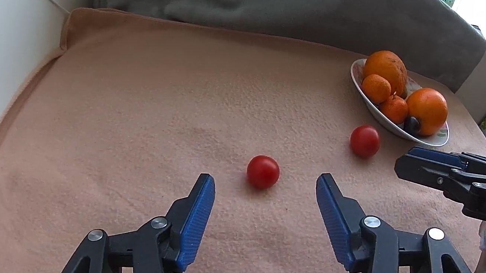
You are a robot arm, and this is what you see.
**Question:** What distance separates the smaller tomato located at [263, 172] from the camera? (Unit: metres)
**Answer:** 0.164 metres

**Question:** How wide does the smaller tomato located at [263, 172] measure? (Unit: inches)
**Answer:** 1.0 inches

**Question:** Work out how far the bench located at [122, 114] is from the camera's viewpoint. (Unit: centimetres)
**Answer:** 17.9 centimetres

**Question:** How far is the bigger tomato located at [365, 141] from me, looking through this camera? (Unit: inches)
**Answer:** 8.3 inches

